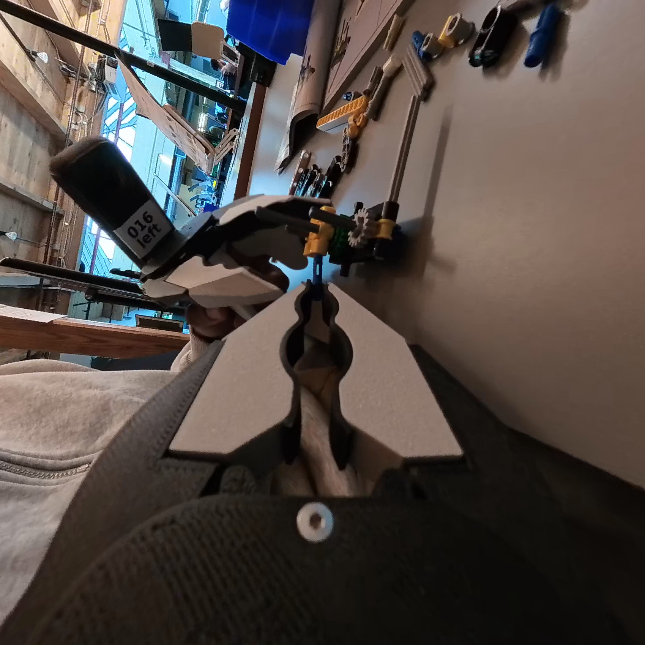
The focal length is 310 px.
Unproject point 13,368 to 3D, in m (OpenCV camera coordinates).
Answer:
(-0.296, 0.043, 0.289)

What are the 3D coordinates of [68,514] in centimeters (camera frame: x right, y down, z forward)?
(-4.5, 3.4, 5.5)

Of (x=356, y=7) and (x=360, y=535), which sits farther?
(x=356, y=7)

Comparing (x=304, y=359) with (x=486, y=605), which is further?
(x=304, y=359)

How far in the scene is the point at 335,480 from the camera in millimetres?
166

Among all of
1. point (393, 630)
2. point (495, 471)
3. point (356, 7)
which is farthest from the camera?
point (356, 7)

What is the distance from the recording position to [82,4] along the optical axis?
470.4 centimetres

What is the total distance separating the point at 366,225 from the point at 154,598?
0.409 feet

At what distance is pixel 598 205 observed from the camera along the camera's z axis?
72mm

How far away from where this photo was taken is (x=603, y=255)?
70 millimetres

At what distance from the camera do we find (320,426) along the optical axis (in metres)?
0.194

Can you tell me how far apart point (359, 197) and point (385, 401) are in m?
0.151

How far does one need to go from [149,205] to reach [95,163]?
0.044 meters

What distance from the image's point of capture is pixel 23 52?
3.844m

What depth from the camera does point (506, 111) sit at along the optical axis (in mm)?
99

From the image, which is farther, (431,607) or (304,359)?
(304,359)

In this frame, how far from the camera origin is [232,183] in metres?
1.060

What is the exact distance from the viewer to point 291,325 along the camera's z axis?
0.102 m

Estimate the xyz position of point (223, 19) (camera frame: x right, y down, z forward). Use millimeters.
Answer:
(-1508, -4610, 4421)

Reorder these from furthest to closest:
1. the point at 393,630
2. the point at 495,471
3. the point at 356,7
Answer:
the point at 356,7
the point at 495,471
the point at 393,630

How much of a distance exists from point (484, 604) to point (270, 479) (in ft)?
0.509

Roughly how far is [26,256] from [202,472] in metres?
6.758

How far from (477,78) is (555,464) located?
0.132 metres
